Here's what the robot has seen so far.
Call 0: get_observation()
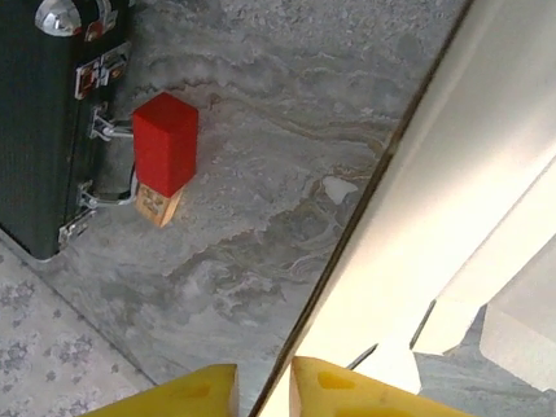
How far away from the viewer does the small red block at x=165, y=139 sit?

Approximately 11.9 inches.

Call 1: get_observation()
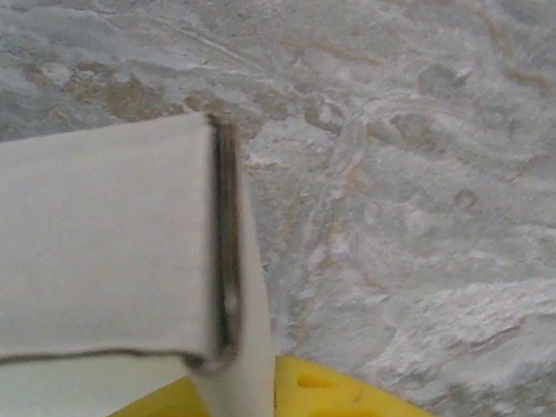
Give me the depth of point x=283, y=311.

Maybe 12.2 inches.

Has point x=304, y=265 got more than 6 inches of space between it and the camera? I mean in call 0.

yes

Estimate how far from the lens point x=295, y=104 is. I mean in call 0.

Depth: 10.7 inches.

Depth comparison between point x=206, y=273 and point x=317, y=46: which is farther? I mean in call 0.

The farther one is point x=206, y=273.

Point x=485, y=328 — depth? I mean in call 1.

Its depth is about 12.8 inches.

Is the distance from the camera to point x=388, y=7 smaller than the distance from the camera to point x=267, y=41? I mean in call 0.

yes

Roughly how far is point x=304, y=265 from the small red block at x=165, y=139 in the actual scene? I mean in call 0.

Roughly 5.1 inches.

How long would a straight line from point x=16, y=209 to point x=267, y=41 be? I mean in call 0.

Roughly 10.6 inches.

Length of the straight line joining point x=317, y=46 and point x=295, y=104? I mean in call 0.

My estimate is 1.5 inches.

